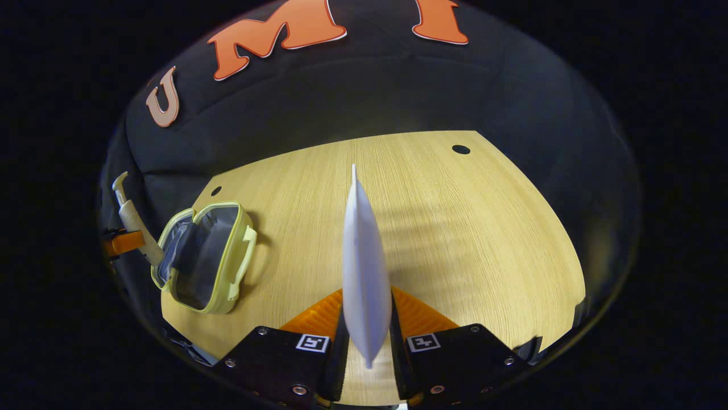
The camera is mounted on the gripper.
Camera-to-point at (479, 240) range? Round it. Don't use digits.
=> twenty-seven centimetres
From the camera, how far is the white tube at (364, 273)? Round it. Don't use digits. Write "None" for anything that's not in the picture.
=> ten centimetres
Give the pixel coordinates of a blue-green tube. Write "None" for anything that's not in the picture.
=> None
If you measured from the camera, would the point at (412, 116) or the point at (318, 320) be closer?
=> the point at (318, 320)
